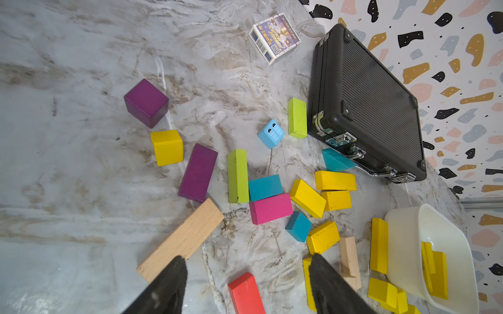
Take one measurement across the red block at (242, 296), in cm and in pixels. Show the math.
Real size ≈ 3.2 cm
Edge pixels: (231, 300), (259, 292)
Size in pixels = √((259 - 231)² + (300 - 292)²) = 29 px
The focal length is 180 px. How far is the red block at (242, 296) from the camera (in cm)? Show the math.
Distance = focal length × real size / size in pixels = 180 × 3.2 / 29 = 19.9 cm
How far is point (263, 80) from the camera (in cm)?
29.4
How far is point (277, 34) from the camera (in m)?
0.304
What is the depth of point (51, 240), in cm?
14.7
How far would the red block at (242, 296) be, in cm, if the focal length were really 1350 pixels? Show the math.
Distance = focal length × real size / size in pixels = 1350 × 3.2 / 29 = 149.0 cm
